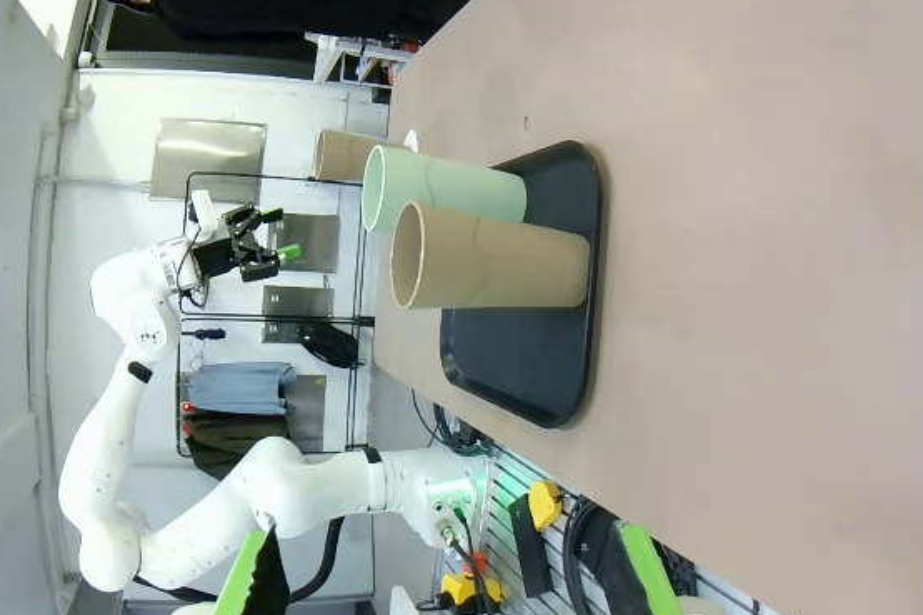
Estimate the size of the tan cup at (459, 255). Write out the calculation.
Real size ≈ 16.8 cm
Endpoints: (390, 255), (588, 255)
Size in pixels = 588 - 390 = 198 px
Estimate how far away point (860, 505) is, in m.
0.26
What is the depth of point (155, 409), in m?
3.97
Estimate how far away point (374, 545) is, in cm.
453.6
